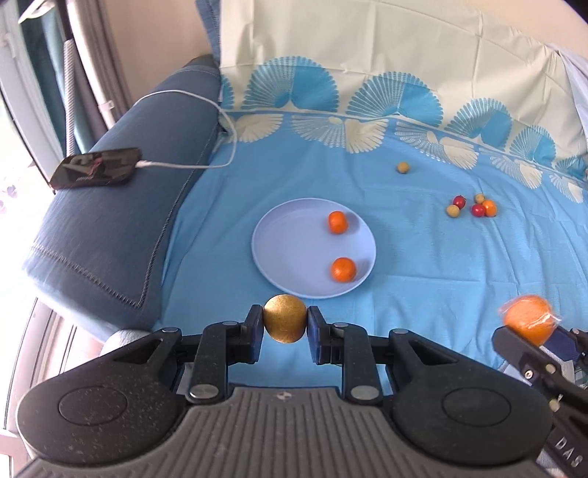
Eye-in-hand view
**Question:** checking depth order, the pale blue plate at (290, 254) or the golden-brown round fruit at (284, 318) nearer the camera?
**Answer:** the golden-brown round fruit

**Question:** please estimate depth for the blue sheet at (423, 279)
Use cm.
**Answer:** ~41cm

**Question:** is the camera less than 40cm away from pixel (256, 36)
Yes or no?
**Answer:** no

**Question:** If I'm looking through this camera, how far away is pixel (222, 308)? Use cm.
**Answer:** ~39cm

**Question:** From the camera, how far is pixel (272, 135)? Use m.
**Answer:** ~0.66m

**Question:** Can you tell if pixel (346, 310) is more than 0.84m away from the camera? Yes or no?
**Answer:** no

